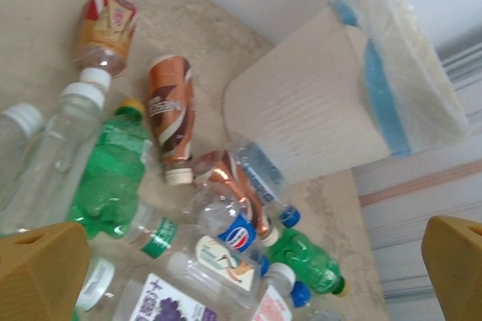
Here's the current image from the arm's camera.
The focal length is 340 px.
[request] Could the gripper sweep through the whole right half of the photo and hit the part of the bin at <322, 113>?
[reply] yes
[request] Which way should the gripper move sideways to bump into the bottles at <110, 175>, left or right, from the camera's view?
[reply] left
[request] Is the gripper's horizontal pixel coordinate larger or smaller than the bottles at <110, 175>'s, when x is measured from the left edge of the camera image?
[reply] larger
